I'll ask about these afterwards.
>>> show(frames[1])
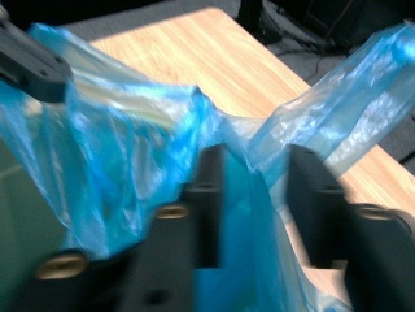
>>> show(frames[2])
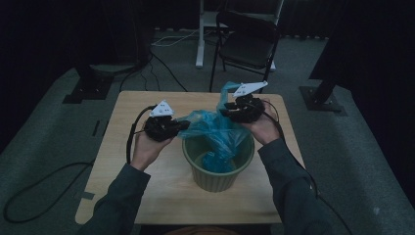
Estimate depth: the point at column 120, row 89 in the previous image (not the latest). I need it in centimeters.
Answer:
About 17.2 cm.
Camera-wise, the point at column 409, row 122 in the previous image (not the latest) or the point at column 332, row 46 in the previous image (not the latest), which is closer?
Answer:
The point at column 409, row 122 in the previous image (not the latest).
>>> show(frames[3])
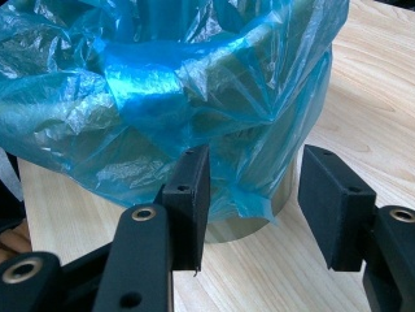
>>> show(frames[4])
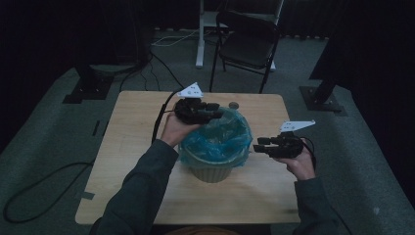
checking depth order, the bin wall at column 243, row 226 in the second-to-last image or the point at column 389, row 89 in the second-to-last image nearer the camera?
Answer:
The bin wall at column 243, row 226 in the second-to-last image.
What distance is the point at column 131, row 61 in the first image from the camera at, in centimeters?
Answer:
About 50.8 cm.
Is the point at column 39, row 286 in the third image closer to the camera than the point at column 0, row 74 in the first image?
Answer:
Yes.
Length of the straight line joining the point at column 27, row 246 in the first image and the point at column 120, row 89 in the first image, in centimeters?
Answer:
About 14.5 cm.
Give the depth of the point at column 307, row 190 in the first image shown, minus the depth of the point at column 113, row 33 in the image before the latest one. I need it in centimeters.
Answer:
-14.2 cm.
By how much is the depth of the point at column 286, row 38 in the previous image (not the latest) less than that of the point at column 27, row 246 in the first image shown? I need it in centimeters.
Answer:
13.4 cm.
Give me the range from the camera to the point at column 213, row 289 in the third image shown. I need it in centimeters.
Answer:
About 24.3 cm.
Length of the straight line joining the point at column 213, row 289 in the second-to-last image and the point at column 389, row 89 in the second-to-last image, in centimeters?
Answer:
About 29.9 cm.
